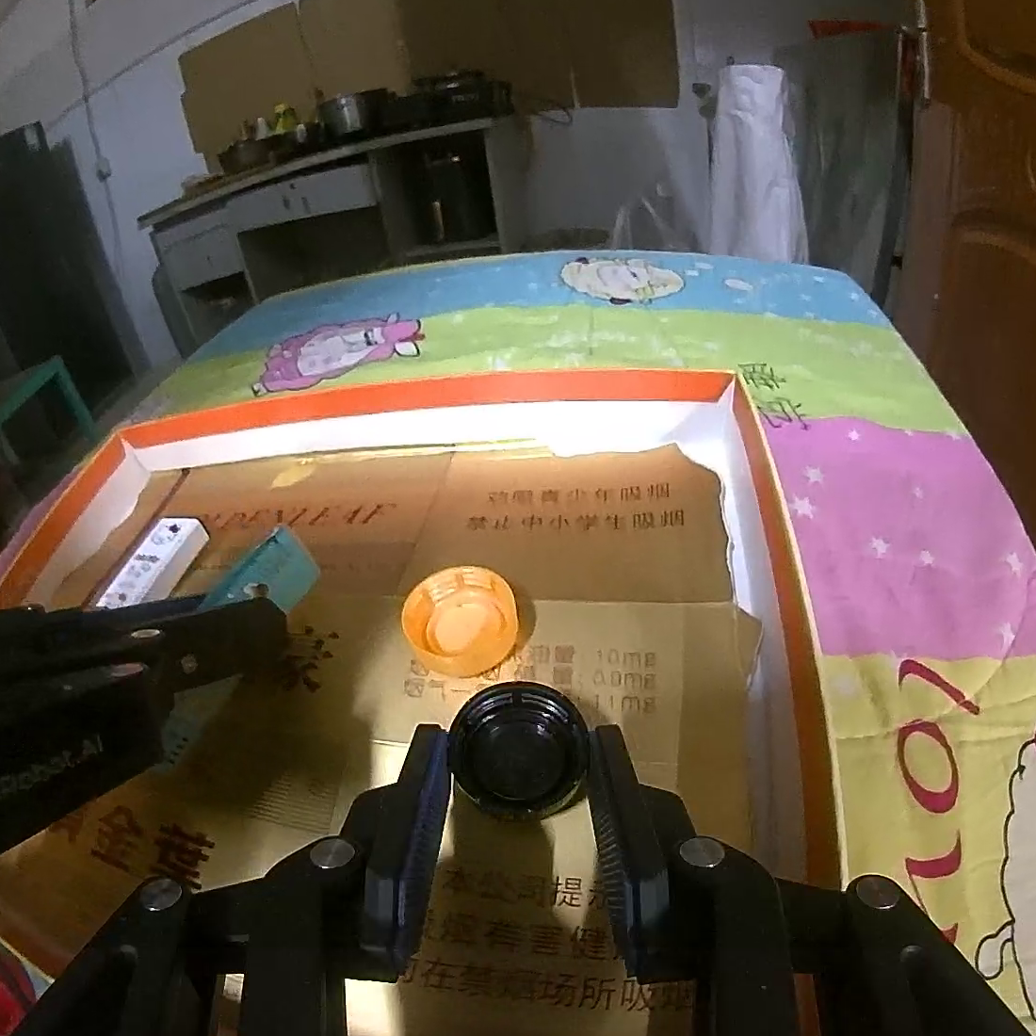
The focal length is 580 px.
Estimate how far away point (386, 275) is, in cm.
45.0
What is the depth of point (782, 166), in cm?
90.2
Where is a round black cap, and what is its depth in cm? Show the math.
Pixel: (522, 759)
Endpoints: (520, 682), (520, 819)
Apparent size = 819 - 682 = 137 px
True size ~ 3.0 cm
Depth = focal length * true size / apparent size = 580 * 3.0 / 137 = 12.7 cm
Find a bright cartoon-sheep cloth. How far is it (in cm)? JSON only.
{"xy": [910, 550], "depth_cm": 17.3}
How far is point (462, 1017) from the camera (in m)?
0.101
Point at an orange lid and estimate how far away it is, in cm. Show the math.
Pixel: (459, 619)
Endpoints: (402, 632), (519, 613)
Apparent size = sqrt((519 - 402)**2 + (632 - 613)**2) = 119 px
True size ~ 3.2 cm
Depth = focal length * true size / apparent size = 580 * 3.2 / 119 = 15.6 cm
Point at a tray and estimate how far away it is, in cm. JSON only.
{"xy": [753, 476], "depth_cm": 17.0}
